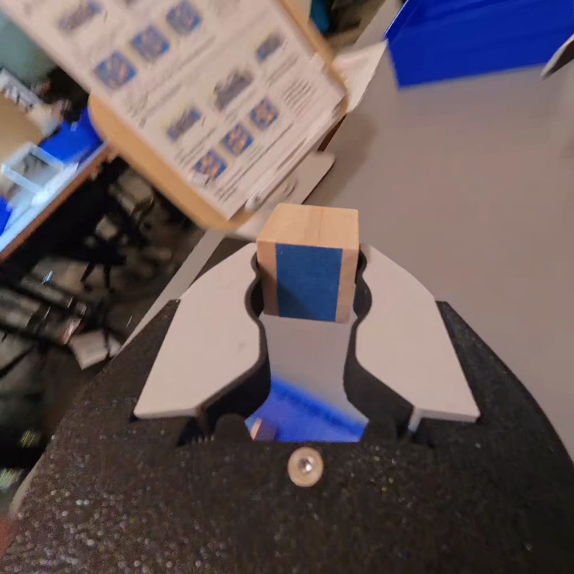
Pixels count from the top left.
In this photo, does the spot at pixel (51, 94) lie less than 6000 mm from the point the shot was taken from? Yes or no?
yes
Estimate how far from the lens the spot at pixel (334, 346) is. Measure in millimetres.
358 mm
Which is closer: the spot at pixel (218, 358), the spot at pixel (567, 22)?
the spot at pixel (218, 358)
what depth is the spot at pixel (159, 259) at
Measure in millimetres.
2011 mm
